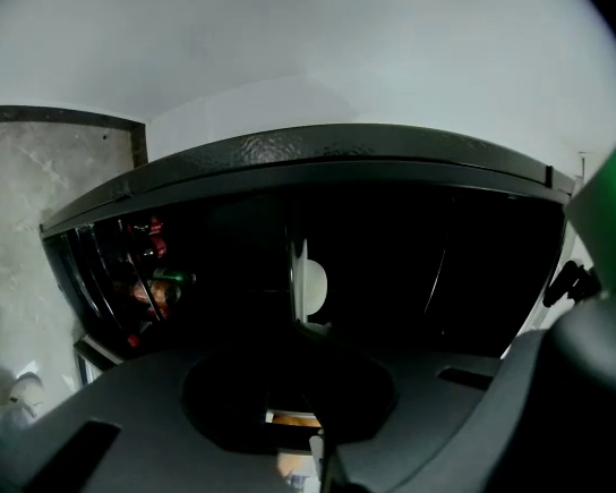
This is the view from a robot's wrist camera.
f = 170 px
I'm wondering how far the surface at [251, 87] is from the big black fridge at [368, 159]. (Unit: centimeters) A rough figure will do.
52 centimeters
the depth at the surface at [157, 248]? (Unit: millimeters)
313 millimeters
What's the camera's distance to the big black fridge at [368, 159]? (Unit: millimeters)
87 millimeters
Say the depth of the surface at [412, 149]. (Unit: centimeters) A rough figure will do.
8 centimeters
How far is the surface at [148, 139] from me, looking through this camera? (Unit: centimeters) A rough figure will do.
39 centimeters
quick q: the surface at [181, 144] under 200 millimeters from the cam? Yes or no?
no
